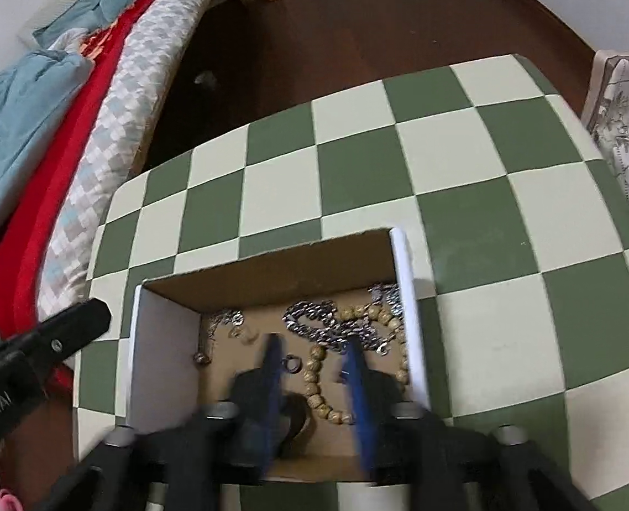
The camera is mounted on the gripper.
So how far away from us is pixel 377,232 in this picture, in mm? Pixel 377,232 appears at a camera distance of 171 mm.
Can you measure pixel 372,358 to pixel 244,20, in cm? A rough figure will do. Taking depth into account, pixel 372,358 and pixel 244,20 are 196 cm apart.
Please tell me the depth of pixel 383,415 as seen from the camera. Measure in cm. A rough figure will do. Pixel 383,415 sits 8 cm from the camera.
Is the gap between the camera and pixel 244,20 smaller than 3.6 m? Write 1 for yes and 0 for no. 1
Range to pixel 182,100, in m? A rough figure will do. Pixel 182,100 appears at a camera distance of 1.35 m.
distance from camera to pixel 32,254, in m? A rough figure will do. The range from the camera to pixel 32,254 is 0.38 m.
